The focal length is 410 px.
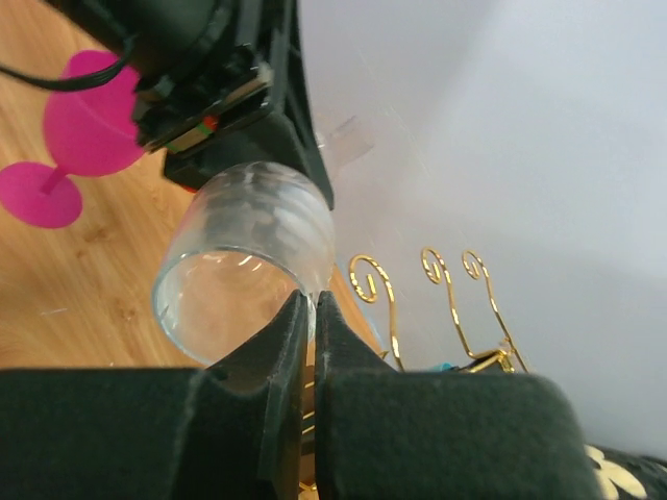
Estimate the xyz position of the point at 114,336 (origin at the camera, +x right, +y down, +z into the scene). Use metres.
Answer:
(-0.215, 0.089, 0.399)

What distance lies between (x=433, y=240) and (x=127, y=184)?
480mm

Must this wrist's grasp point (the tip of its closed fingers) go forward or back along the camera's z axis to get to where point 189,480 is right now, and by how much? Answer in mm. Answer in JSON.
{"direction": "back", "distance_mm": 115}

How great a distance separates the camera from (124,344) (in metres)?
0.404

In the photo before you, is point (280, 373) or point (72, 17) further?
point (72, 17)

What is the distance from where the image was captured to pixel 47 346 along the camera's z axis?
35.1cm

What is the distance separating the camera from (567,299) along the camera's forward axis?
62.8cm

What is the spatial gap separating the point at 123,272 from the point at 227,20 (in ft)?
1.119

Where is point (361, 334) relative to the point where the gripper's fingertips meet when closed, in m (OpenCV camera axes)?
(0.063, 0.143, 0.602)

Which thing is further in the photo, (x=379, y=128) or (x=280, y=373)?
(x=379, y=128)

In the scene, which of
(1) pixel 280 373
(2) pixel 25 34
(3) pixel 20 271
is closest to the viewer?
(1) pixel 280 373

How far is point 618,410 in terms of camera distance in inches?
24.71

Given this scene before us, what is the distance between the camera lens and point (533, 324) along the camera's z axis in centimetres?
65.9

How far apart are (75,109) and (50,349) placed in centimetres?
20.8

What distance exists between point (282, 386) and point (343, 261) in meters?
0.726

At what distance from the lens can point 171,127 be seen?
0.598 feet

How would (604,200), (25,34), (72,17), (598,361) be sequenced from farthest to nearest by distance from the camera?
1. (598,361)
2. (604,200)
3. (25,34)
4. (72,17)

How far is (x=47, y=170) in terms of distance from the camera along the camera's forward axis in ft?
1.371

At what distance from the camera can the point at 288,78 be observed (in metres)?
0.214

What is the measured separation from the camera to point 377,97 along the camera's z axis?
695 millimetres

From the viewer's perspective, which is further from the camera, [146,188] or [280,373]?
[146,188]

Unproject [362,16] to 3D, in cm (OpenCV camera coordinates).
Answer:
(5.3, -38.9, 67.7)

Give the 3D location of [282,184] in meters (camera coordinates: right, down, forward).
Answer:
(-0.020, -0.026, 0.168)

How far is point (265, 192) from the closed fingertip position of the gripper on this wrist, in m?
0.048

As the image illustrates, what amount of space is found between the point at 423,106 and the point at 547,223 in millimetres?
269

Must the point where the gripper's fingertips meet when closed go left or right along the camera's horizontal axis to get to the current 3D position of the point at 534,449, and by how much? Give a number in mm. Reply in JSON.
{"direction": "right", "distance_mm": 22}

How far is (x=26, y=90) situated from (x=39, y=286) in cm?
23.2
